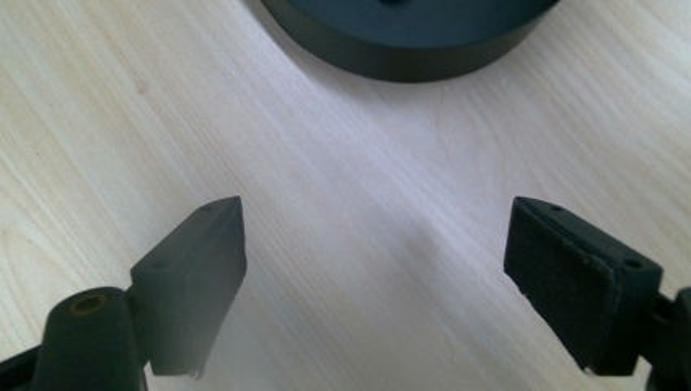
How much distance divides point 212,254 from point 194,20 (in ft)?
0.43

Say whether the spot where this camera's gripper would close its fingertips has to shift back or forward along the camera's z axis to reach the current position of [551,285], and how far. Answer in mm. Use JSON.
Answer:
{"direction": "back", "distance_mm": 32}

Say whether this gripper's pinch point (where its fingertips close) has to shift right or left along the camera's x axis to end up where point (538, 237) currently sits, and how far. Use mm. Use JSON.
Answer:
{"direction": "right", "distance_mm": 37}

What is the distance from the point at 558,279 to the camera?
0.08 metres

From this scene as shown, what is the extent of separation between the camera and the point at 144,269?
0.210ft

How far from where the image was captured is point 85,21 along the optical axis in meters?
0.16

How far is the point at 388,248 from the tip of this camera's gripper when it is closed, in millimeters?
41

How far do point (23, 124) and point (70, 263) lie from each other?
0.213 feet

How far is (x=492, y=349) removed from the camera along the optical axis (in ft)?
0.47

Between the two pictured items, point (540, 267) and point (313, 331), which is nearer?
point (540, 267)

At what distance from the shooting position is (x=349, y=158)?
0.15 meters

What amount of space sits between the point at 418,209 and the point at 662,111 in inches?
4.67

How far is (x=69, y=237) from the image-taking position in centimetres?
14.8

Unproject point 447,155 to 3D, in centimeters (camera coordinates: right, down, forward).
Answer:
(4.5, -1.7, 15.4)

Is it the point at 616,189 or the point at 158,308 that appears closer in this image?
the point at 158,308

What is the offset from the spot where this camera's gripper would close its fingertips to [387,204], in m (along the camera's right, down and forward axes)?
(0.009, -0.003, 0.039)

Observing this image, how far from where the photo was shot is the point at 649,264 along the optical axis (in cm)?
6.4

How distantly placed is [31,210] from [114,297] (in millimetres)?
126

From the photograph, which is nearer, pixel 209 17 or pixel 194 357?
pixel 194 357

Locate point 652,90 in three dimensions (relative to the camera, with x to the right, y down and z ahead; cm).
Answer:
(13.8, -4.7, 15.8)

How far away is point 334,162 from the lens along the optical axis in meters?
0.15

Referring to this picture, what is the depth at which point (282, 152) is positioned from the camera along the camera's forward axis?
0.15m

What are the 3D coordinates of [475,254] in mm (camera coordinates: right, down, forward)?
(55, 25, 149)

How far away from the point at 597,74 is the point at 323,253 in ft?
0.48
